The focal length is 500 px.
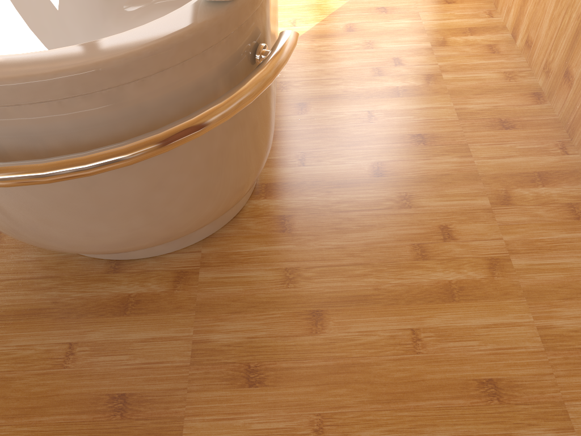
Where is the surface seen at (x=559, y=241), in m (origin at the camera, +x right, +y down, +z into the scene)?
(0.73, 0.06, 1.37)

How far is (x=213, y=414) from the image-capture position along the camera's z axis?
3.64ft

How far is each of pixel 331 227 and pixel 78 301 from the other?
704mm

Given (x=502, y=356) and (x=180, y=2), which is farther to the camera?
(x=180, y=2)

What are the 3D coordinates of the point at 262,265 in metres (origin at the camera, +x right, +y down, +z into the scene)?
(-0.08, 0.13, 1.35)

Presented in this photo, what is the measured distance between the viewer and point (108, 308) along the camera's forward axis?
129 cm

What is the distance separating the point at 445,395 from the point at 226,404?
0.49 meters

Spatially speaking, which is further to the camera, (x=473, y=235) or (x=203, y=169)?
(x=473, y=235)

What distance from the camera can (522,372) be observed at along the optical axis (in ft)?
3.76

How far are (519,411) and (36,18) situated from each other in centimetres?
175

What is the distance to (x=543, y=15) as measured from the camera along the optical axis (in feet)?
5.80

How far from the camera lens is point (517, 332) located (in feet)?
3.97

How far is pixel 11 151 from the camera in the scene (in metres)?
0.86

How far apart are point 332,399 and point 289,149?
2.70ft

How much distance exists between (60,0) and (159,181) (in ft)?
3.80

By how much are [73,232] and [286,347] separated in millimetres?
546

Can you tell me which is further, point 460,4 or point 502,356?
point 460,4

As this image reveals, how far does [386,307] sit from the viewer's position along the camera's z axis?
126 cm

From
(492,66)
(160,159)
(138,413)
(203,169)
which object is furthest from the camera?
(492,66)

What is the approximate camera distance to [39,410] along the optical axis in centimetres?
113

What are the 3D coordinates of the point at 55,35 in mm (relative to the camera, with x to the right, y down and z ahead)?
(-789, -614, 1693)

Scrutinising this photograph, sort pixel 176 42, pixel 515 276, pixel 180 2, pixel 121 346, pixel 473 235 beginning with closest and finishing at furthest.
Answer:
1. pixel 176 42
2. pixel 121 346
3. pixel 515 276
4. pixel 473 235
5. pixel 180 2

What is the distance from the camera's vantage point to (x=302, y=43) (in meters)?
2.04
